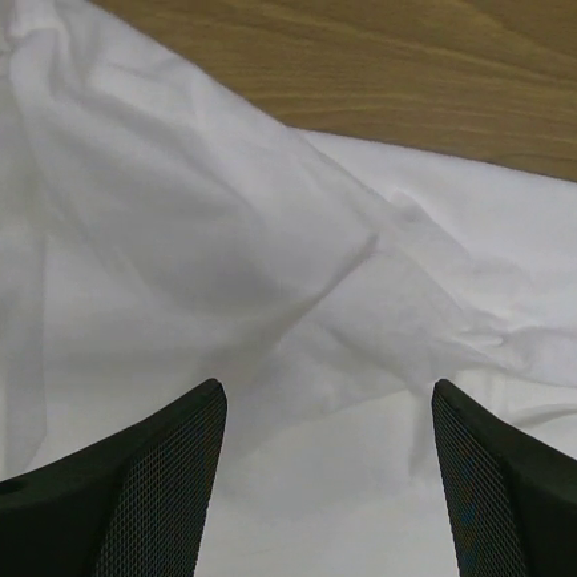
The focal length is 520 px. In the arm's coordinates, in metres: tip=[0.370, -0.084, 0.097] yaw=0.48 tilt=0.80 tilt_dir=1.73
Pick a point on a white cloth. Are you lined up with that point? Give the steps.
White cloth: at (133, 238)
Spot straight below the gripper: (275, 347)
Gap right in the image: about -0.054 m
Gap up in the image: about 0.045 m
Image right, in the arm's axes = (cos(yaw), sin(yaw)) = (cos(0.48), sin(0.48)) = (0.887, 0.462)
Image up, in the arm's axes = (-sin(yaw), cos(yaw)) = (-0.462, 0.887)
Move = gap right * image right + gap up * image up = -0.054 * (0.887, 0.462) + 0.045 * (-0.462, 0.887) = (-0.069, 0.015) m
New position = tip + move = (0.370, -0.084) + (-0.069, 0.015) = (0.301, -0.069) m
Distance to move = sqrt((-0.069)^2 + 0.015^2) = 0.071 m
Lined up (within 0.02 m)? 0.071 >= 0.02, so no
